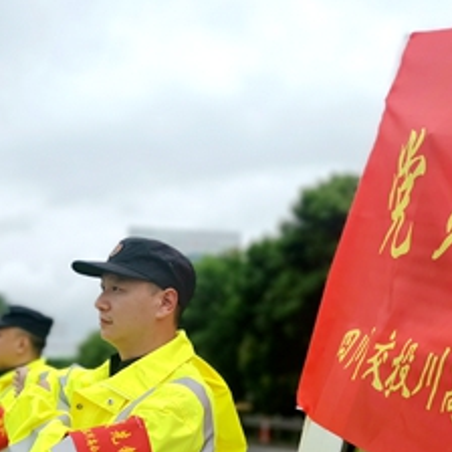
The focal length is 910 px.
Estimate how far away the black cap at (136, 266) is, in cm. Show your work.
Endpoints: (73, 261), (189, 302)
Actual span ≈ 28.0 cm
Span in pixels = √((189 − 73)² + (302 − 261)²) = 123 px
Distance from the camera = focal length × actual span / span in pixels = 910 × 28.0 / 123 = 207.2 cm
